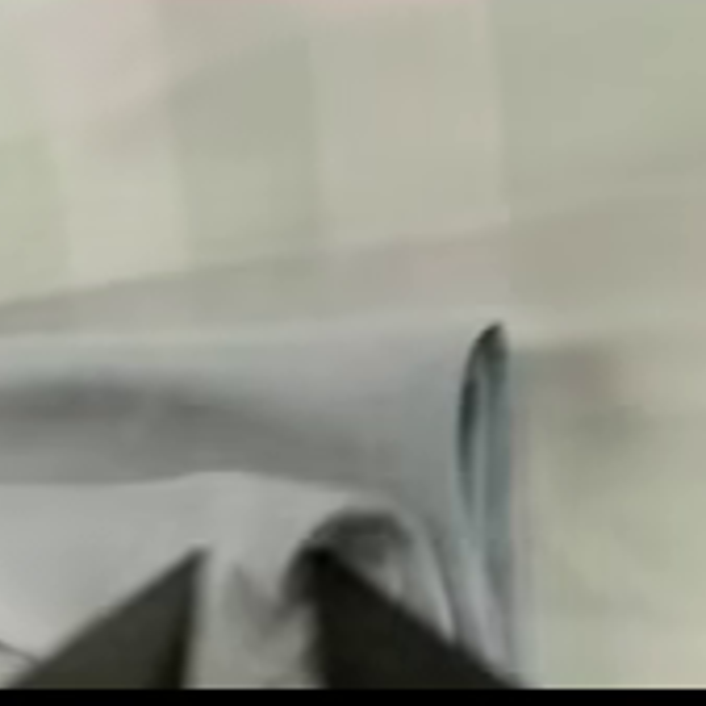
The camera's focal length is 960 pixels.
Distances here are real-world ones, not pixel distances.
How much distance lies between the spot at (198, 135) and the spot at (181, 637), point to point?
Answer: Approximately 12.5 cm
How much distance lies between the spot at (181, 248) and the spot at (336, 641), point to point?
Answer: Approximately 11.3 cm
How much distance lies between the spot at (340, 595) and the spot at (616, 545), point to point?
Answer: Approximately 5.8 cm
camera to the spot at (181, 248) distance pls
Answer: Approximately 23.4 cm
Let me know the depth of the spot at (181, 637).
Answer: Approximately 15.1 cm
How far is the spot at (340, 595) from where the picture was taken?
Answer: Approximately 16.7 cm
